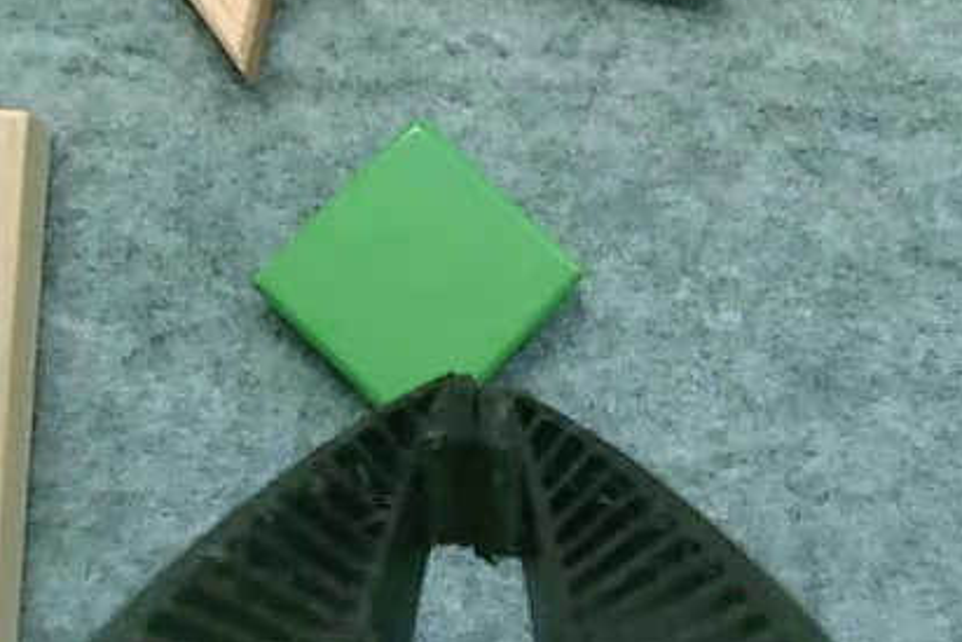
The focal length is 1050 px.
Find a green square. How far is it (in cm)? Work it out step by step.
Position in the image: (420, 277)
Edge pixels: (334, 198), (505, 362)
Size in the image = √((505 - 334)² + (362 - 198)²) = 237 px
Real size ≈ 3.5 cm
Distance = focal length × real size / size in the image = 1050 × 3.5 / 237 = 15.5 cm
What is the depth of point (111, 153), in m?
0.167
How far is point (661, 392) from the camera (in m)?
0.166
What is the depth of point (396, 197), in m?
0.158
